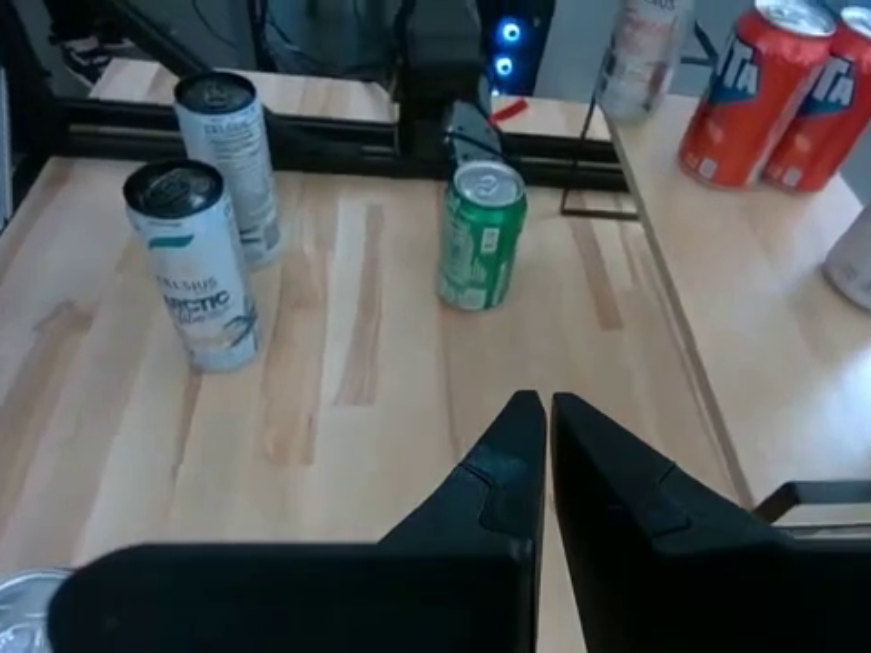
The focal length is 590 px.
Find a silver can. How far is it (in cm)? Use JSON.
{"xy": [218, 106], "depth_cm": 40.5}
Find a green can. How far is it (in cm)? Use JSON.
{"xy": [483, 220], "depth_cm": 44.1}
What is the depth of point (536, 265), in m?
0.578
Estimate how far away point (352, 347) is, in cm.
48.2
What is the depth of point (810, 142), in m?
0.431
